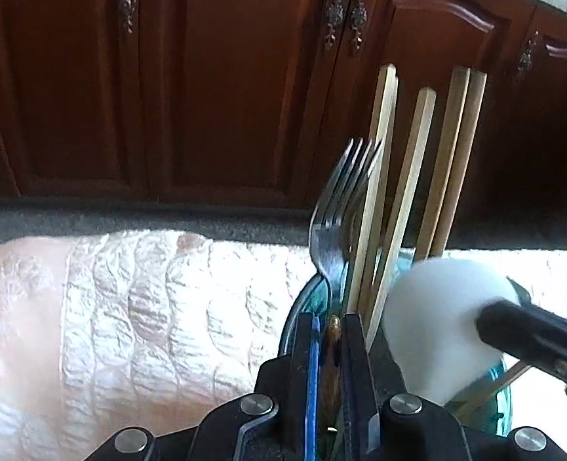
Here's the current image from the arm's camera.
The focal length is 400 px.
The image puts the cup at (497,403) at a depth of 6 inches.
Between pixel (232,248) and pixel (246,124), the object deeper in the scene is pixel (246,124).
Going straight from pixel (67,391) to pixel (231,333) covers 5 inches.
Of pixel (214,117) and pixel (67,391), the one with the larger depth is pixel (214,117).
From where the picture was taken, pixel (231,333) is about 11 inches away.
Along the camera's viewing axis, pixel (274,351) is 11 inches out.
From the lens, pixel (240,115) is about 34 inches away.
